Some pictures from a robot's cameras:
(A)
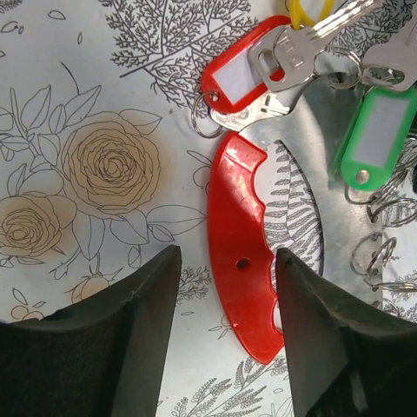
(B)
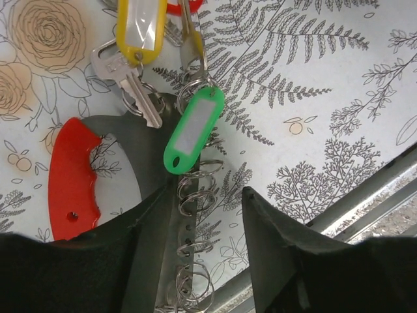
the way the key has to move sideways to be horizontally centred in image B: right.
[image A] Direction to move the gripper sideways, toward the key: right.
